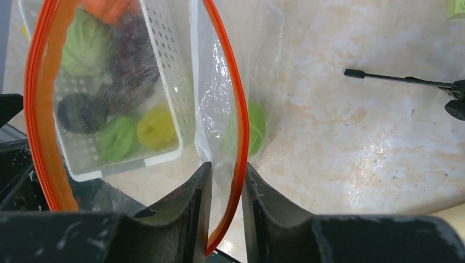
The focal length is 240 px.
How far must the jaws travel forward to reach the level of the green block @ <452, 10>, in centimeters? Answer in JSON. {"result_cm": 17.6}
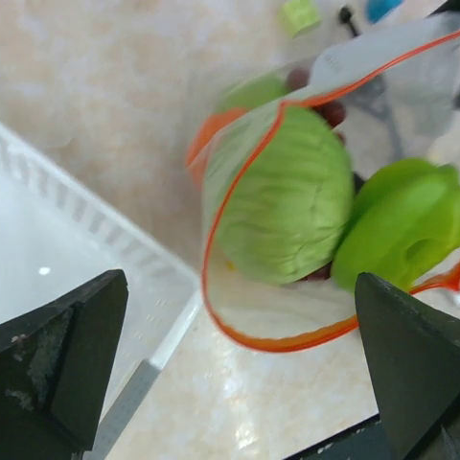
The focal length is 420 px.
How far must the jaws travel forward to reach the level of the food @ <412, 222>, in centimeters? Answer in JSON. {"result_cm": 4.8}
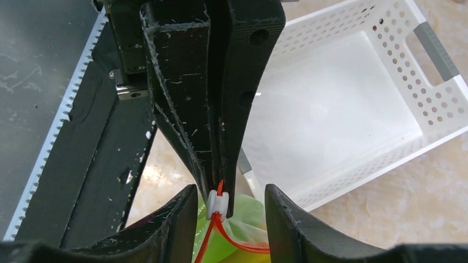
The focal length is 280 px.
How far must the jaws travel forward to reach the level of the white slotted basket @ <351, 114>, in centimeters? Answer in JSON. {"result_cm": 22.4}
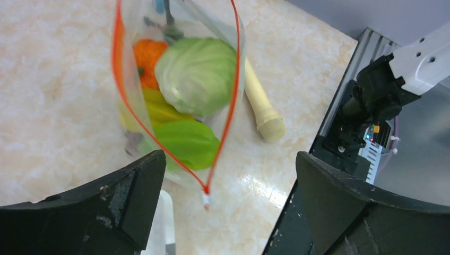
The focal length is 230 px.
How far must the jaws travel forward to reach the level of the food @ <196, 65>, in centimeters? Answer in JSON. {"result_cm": 11.3}
